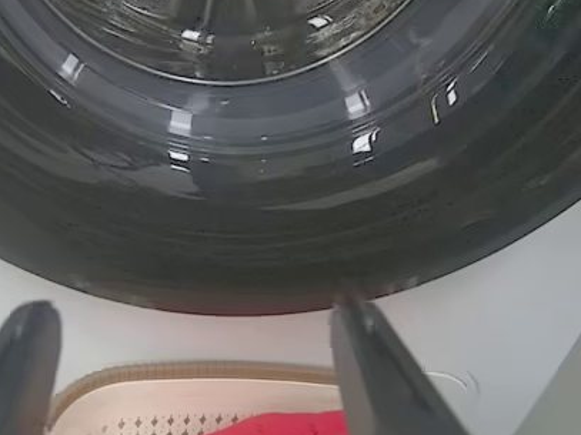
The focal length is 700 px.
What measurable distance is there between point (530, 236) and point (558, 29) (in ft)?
0.424

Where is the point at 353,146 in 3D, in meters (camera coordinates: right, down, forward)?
(0.036, -0.042, 0.425)

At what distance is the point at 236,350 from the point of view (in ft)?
1.684

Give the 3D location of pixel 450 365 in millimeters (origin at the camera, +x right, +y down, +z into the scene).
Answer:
(116, 110, 525)

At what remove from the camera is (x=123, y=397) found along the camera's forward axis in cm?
48.3

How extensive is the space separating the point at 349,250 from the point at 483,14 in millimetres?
151

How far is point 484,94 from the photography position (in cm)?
41.2

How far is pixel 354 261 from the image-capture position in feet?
1.418

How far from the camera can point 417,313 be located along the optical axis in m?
0.493

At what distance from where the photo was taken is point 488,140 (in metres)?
0.420

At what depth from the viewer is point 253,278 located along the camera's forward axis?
42.4 cm

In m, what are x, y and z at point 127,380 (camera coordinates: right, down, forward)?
(-0.115, 0.117, 0.481)

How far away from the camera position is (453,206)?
1.403ft

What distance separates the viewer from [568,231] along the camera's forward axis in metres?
0.459
